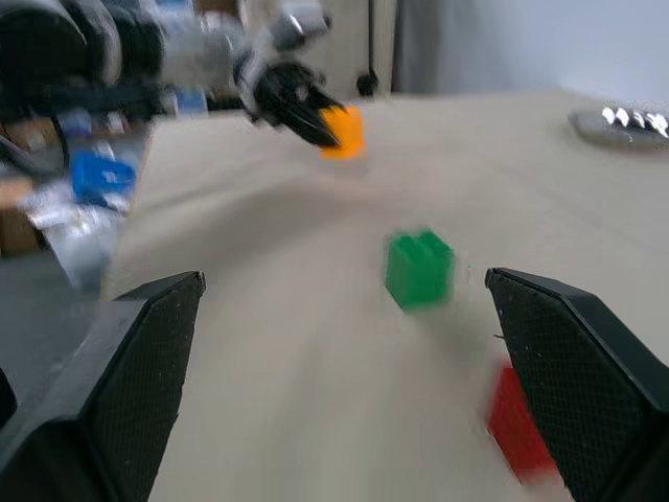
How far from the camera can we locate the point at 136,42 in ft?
1.110

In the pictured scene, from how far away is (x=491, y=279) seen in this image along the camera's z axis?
0.104 metres

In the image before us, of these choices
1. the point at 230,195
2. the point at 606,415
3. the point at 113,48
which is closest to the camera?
the point at 606,415

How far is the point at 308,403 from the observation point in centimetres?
21.0

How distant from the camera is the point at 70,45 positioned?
28.7 cm

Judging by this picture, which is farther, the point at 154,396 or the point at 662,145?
the point at 662,145

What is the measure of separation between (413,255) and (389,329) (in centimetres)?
4.9

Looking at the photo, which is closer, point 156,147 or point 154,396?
point 154,396

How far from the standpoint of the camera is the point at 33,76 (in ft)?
0.916

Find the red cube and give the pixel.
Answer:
(520,427)

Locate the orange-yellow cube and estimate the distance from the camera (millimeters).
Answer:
(342, 130), 399 millimeters

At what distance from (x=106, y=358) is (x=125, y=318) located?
1.0 cm

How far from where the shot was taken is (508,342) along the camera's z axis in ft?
0.309

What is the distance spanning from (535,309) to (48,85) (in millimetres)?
344

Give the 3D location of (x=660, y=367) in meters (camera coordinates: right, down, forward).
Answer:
(0.050, 0.017, 0.060)

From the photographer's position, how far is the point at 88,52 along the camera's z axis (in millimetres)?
304

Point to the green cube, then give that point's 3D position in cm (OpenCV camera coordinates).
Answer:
(420, 268), at (5.6, 1.1, 24.9)

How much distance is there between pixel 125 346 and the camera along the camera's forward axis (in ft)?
0.208

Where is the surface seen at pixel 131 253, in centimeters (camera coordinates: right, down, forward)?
(-16.4, 0.3, 34.2)

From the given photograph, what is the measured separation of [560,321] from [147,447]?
75 mm
